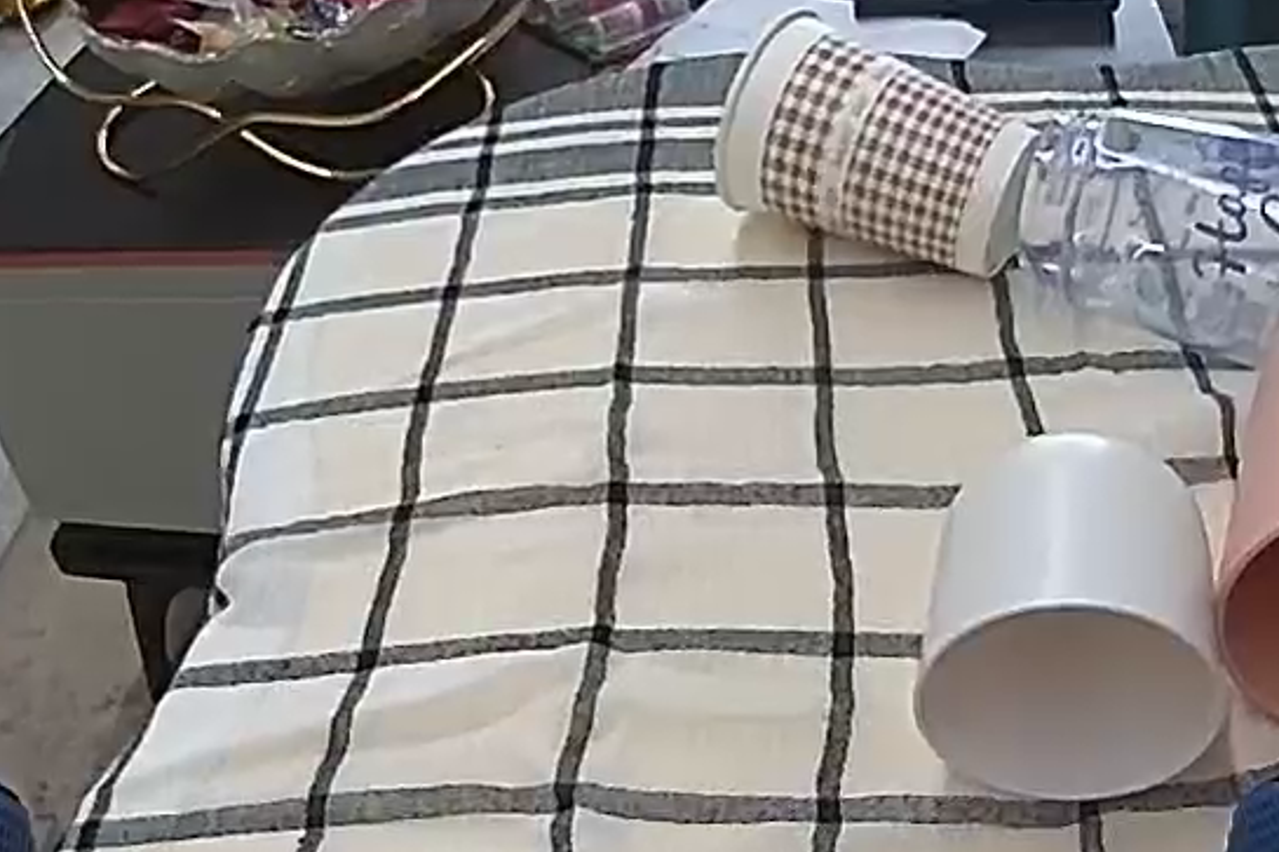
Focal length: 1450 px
Before I go further, how long is the checked paper cup at pixel (869,174)?
9.9 cm
How much is the width of the checked paper cup at pixel (869,174)?
6.1 cm
which is deeper the checked paper cup at pixel (869,174) or the object at pixel (179,210)
the object at pixel (179,210)
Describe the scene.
A cream cloth with a dark grid pattern covers a rounded surface. On its right side lie a checked paper cup, a clear plastic cup or bottle with dark lettering, a white cup and part of a pink one. Behind it on the left, a bowl of colourful items with a curved gold wire base sits on a dark surface.
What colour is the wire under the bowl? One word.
Gold
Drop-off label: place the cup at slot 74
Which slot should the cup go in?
Slot 74
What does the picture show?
Several cups lying on their sides on a cream cloth with a dark grid pattern, with a bowl of colourful items in the background.
